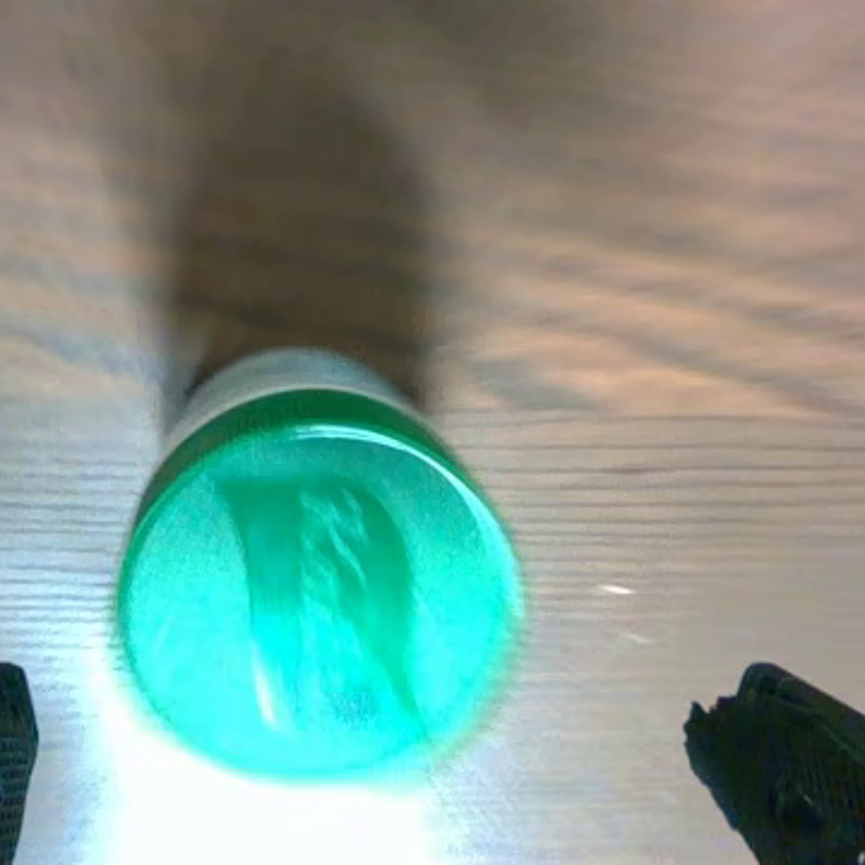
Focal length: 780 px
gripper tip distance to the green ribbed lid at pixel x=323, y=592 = 3.0 centimeters
